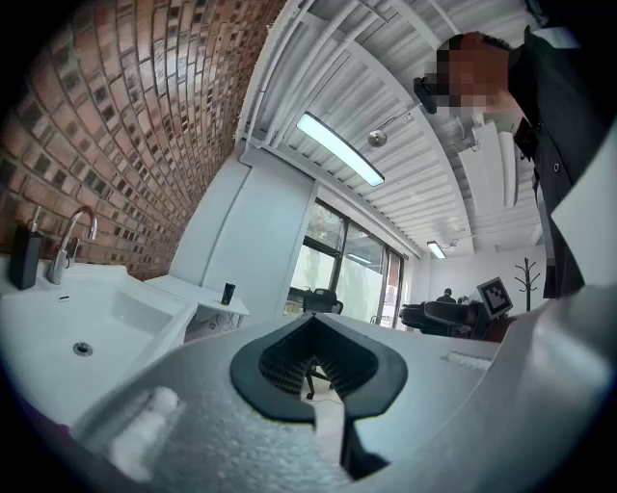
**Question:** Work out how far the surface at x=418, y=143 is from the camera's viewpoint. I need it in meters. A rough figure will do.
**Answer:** Maybe 1.37m.

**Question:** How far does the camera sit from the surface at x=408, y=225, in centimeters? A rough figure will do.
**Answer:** Around 309cm.

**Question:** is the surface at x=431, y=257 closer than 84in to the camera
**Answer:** No

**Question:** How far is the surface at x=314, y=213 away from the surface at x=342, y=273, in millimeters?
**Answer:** It's about 1276mm.

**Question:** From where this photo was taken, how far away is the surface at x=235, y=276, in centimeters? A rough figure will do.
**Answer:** Roughly 151cm from the viewpoint.

